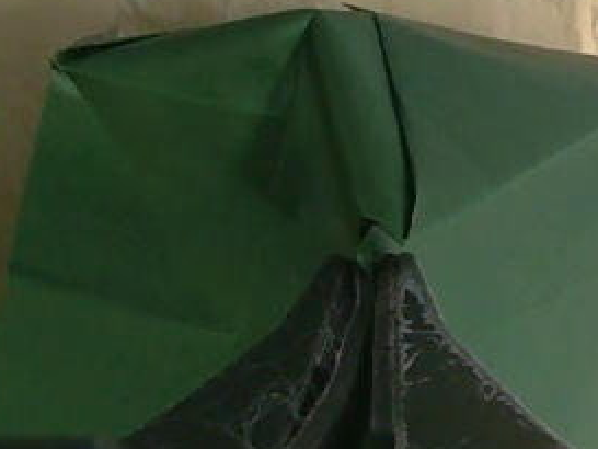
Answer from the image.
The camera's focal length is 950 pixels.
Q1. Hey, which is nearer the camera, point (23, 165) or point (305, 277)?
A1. I'd say point (305, 277).

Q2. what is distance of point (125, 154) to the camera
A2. About 20.3 centimetres from the camera.

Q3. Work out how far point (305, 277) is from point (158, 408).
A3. I get 4.8 centimetres.

